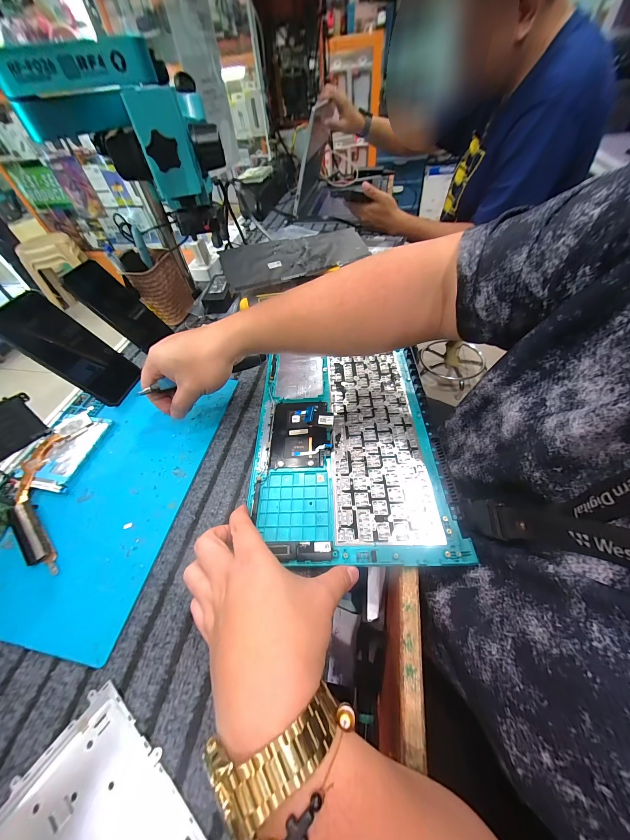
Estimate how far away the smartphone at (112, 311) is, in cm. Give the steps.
Edges: (73, 269), (161, 339)
Real span across the view ~ 18.8 cm
Apparent span = sqrt((161 - 73)**2 + (339 - 269)**2) = 112 px
Focal length ~ 280 px
Depth = focal length * real span / apparent span = 280 * 18.8 / 112 = 47.0 cm
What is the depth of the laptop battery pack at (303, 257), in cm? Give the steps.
Edges: (223, 274), (368, 249)
Real span across the view ~ 31.5 cm
Apparent span = sqrt((368 - 223)**2 + (274 - 249)**2) = 147 px
Depth = focal length * real span / apparent span = 280 * 31.5 / 147 = 60.0 cm
